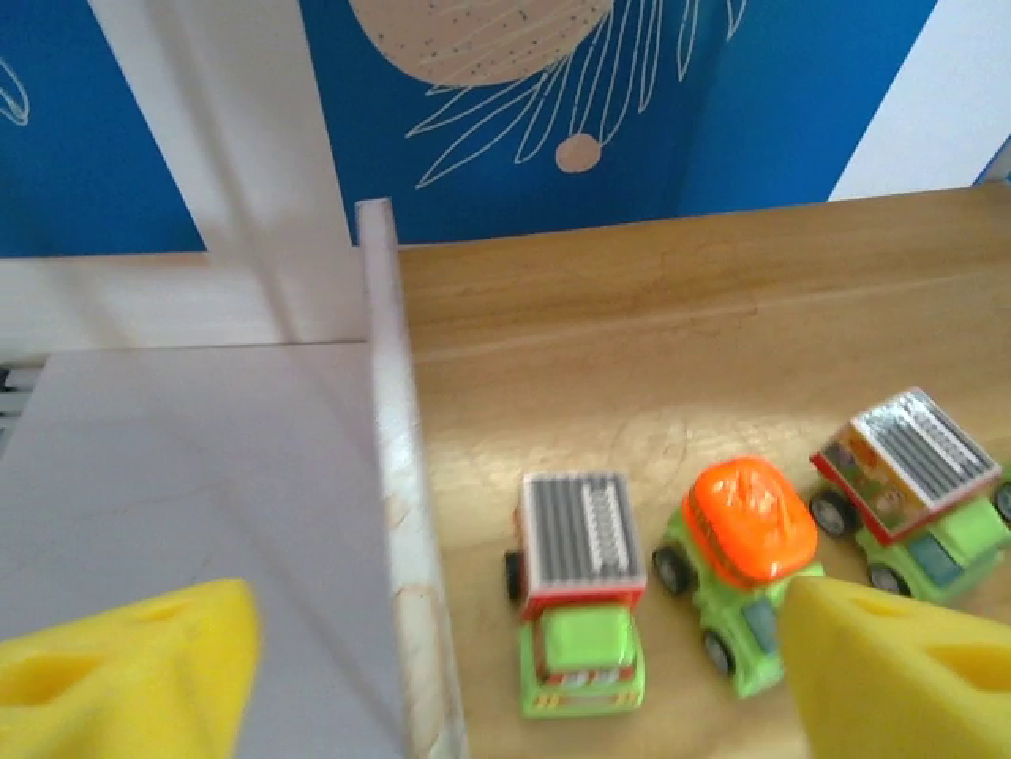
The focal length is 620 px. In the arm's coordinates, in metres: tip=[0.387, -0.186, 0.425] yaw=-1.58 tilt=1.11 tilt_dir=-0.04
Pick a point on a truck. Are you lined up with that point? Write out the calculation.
Truck: pixel (577, 568)
Going straight down, the gripper lands at: (499, 706)
Offset right in the picture: about 0.016 m
Offset up in the picture: about 0.022 m
Picture right, in the arm's axes = (cos(yaw), sin(yaw)) = (cos(-1.58), sin(-1.58)) = (-0.009, -1.000)
Picture up, in the arm's axes = (-sin(yaw), cos(yaw)) = (1.000, -0.009)
Move = offset right * picture right + offset up * picture up = 0.016 * (-0.009, -1.000) + 0.022 * (1.000, -0.009) = (0.022, -0.016) m
New position = tip + move = (0.387, -0.186) + (0.022, -0.016) = (0.409, -0.202) m
Length of the move = sqrt(0.022^2 + (-0.016)^2) = 0.027 m
Lined up (within 0.02 m)? 0.027 >= 0.02, so no
